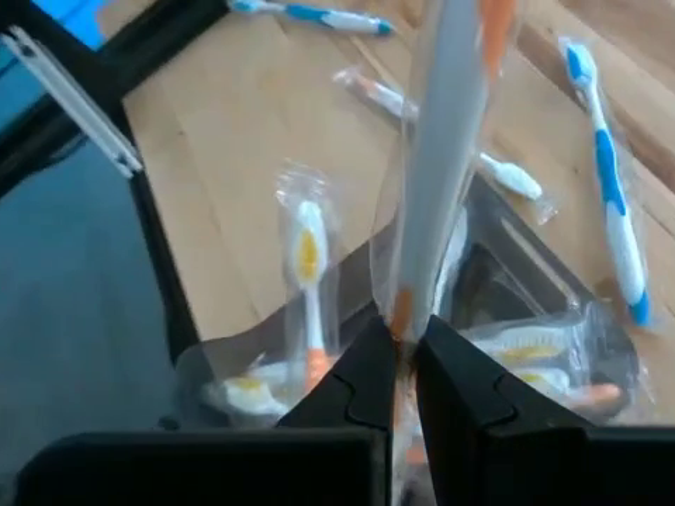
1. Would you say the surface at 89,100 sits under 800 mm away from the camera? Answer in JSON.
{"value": true}
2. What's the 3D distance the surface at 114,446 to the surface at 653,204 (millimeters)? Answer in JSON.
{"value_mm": 297}
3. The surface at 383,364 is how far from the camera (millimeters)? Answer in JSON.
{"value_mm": 76}
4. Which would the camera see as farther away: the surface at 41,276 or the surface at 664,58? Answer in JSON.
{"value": "surface at 41,276"}
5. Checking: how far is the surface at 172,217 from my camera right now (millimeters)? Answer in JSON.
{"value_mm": 414}
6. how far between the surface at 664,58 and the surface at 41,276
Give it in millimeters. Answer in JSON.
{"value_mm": 2060}
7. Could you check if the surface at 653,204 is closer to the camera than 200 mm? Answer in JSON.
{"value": false}
